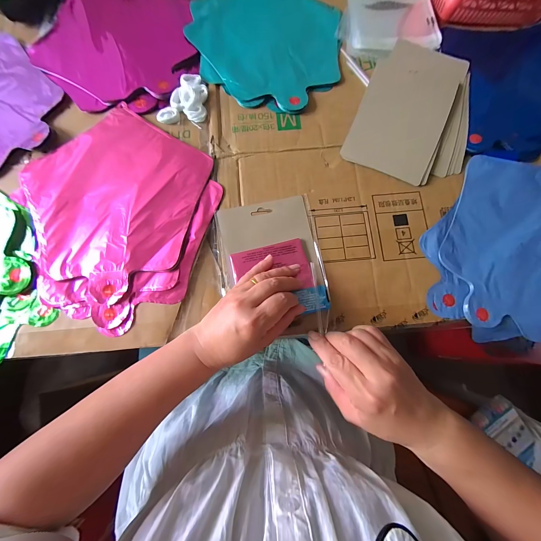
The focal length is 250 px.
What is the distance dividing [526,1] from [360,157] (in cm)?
36.4

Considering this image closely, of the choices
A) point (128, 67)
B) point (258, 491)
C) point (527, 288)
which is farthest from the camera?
point (128, 67)

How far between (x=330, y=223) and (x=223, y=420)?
11.28 inches

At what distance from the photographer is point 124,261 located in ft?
0.974

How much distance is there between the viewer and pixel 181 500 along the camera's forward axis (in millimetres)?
205

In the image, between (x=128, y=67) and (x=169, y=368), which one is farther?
(x=128, y=67)

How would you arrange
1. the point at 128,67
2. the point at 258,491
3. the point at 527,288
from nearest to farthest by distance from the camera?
the point at 258,491, the point at 527,288, the point at 128,67

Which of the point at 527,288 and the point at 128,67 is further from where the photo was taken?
the point at 128,67

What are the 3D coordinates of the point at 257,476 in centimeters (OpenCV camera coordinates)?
(-1.3, 19.8, 23.8)

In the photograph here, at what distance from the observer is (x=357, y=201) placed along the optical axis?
32.7cm

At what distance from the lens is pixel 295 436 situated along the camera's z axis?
0.969 ft

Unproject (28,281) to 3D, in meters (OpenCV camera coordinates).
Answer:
(-0.289, 0.013, 0.296)

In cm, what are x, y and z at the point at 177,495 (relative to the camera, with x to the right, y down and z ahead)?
(-7.9, 19.0, 20.9)

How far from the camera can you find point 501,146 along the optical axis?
335mm

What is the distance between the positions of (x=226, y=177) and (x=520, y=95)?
0.477 m

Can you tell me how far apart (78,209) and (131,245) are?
0.093 metres

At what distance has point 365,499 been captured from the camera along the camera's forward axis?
0.661ft

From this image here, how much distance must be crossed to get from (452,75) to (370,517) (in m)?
0.543

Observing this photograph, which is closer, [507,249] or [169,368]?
[169,368]

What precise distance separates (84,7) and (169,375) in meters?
0.597

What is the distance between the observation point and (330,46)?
0.386 m

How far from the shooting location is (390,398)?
0.212 metres

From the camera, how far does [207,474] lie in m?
0.231
